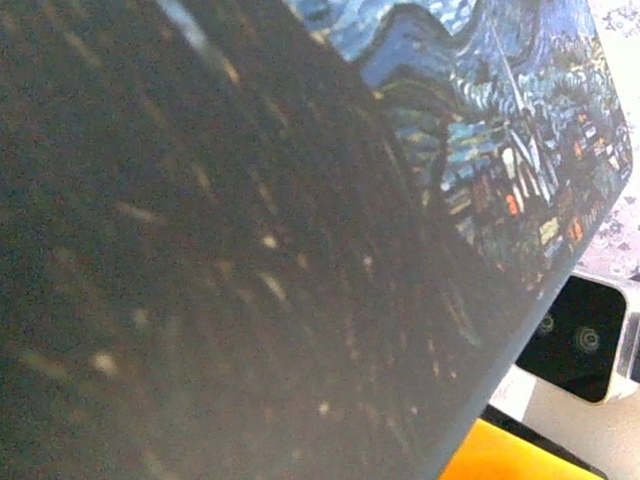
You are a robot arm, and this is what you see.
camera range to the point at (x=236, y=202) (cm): 4.8
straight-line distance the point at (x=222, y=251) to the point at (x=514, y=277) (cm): 4.5
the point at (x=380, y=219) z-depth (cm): 5.7
